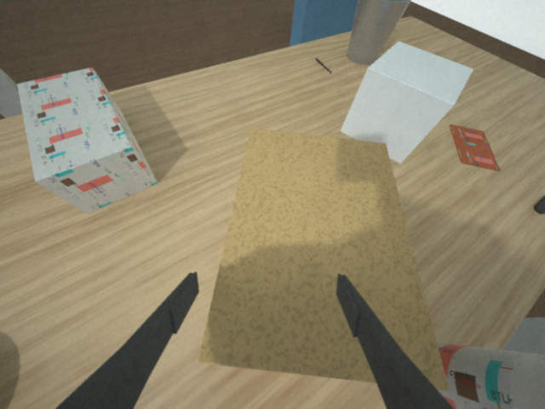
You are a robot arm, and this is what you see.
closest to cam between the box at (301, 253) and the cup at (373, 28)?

The box, it seems.

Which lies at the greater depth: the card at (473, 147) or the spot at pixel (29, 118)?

My answer is the card at (473, 147).

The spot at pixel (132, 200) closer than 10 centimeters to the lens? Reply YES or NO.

NO

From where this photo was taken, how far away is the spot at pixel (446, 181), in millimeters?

It's roughly 269 millimeters from the lens.

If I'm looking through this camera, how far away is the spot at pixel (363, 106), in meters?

Around 0.259 meters.

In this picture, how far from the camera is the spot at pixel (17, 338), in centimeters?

It's 16.0 centimeters away.

